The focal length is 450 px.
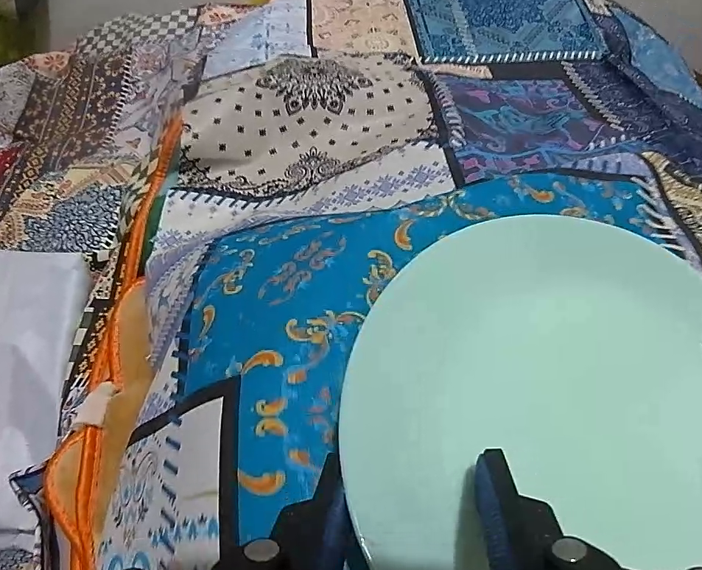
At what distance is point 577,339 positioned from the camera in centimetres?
14.6

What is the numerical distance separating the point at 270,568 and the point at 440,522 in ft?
0.161

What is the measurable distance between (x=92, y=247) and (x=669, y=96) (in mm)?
663

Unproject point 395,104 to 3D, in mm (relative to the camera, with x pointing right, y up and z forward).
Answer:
(35, 166, 391)

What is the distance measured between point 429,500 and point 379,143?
31.3 centimetres

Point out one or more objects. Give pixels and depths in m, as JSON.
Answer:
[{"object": "patchwork tablecloth", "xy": [345, 118], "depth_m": 0.388}, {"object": "orange-edged cloth", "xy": [116, 354], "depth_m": 0.273}, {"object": "large mint-green plate", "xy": [566, 354], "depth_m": 0.142}]

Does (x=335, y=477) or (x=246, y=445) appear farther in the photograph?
(x=246, y=445)

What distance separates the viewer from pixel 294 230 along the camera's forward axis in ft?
0.704

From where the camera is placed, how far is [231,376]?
0.161 m

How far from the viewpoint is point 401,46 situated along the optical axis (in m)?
0.512

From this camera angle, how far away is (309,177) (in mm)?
360

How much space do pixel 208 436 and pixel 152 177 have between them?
292 millimetres

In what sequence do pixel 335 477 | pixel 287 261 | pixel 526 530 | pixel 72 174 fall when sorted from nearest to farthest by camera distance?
1. pixel 526 530
2. pixel 335 477
3. pixel 287 261
4. pixel 72 174

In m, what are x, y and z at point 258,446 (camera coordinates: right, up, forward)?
(-0.031, -0.052, 0.140)

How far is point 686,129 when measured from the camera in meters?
0.368

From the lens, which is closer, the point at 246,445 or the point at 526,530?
the point at 526,530

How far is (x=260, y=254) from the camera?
0.679ft

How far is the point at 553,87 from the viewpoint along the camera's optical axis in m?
0.466
